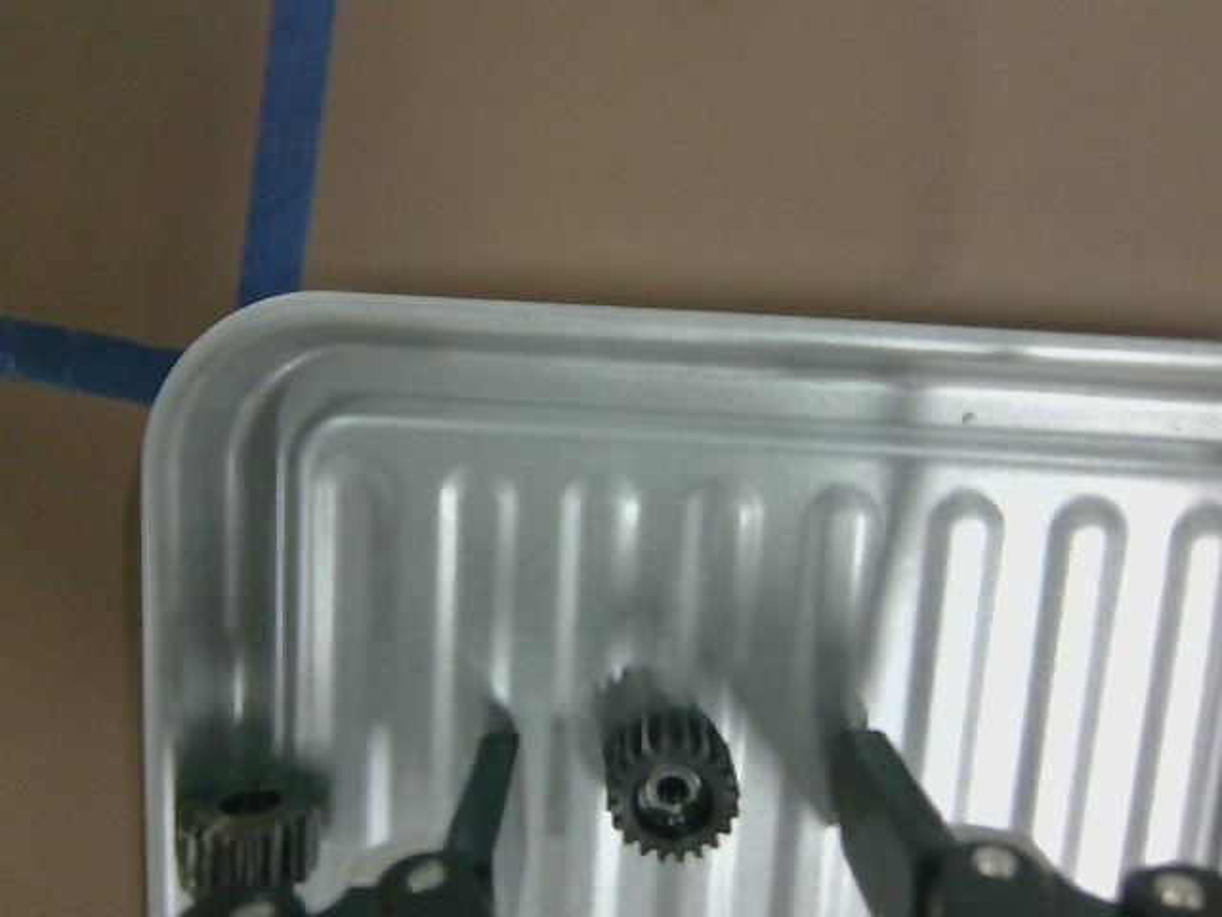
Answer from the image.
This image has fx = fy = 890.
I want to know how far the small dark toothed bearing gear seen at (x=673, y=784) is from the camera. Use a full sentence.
In camera coordinates, the small dark toothed bearing gear seen at (x=673, y=784) has a depth of 14.5 cm.

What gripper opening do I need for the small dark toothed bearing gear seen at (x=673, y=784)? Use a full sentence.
The estimated width of the small dark toothed bearing gear seen at (x=673, y=784) is 2.1 cm.

